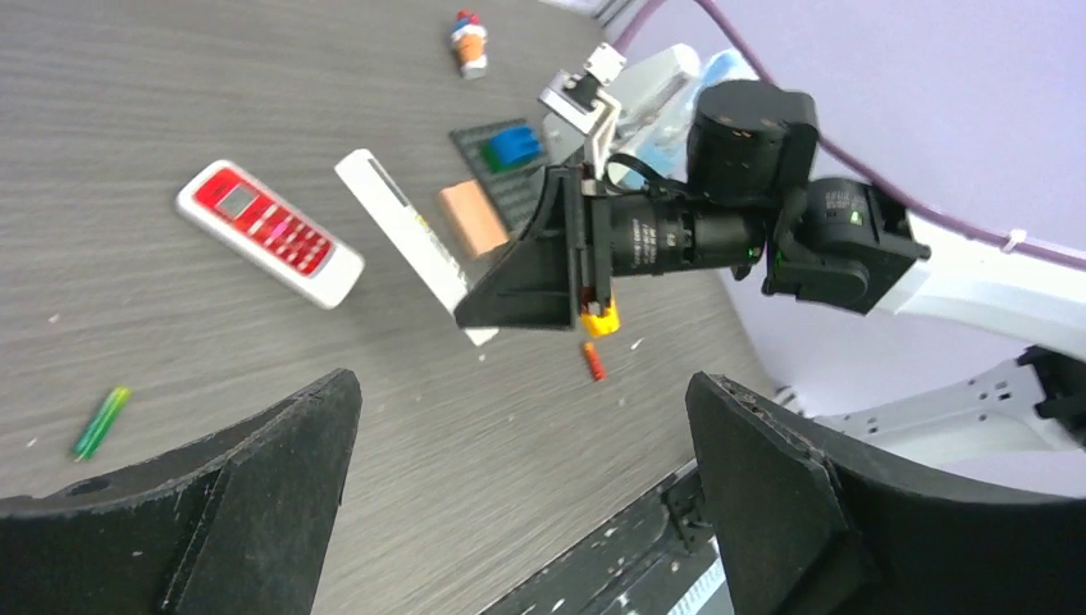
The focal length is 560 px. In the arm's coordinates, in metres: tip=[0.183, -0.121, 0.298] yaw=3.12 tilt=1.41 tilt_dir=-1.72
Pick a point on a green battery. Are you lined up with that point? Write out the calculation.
Green battery: at (114, 402)
Where the gripper would land, going straight down: (250, 509)
Error right in the picture ~ -0.089 m
Error up in the picture ~ 0.050 m
Picture right, in the arm's axes = (cos(yaw), sin(yaw)) = (cos(3.12), sin(3.12)) = (-1.000, 0.022)
Picture up, in the arm's axes = (-sin(yaw), cos(yaw)) = (-0.022, -1.000)
Move = error right * picture right + error up * picture up = -0.089 * (-1.000, 0.022) + 0.050 * (-0.022, -1.000) = (0.088, -0.052) m
New position = tip + move = (0.183, -0.121) + (0.088, -0.052) = (0.271, -0.173) m
Length of the move = sqrt(0.088**2 + (-0.052)**2) = 0.102 m
Lined up (within 0.02 m)? 0.102 >= 0.02, so no
